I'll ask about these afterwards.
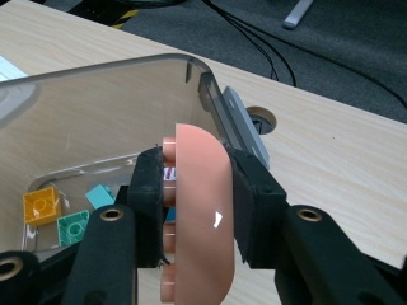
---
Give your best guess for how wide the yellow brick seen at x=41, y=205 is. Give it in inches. 1.4 inches
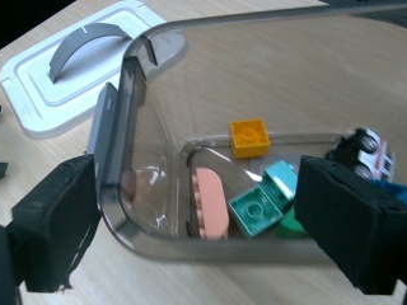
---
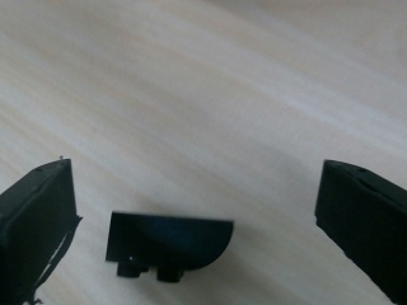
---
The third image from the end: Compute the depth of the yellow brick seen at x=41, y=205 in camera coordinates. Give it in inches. 11.5 inches
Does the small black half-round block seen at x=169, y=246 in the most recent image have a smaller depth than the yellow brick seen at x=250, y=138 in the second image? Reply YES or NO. YES
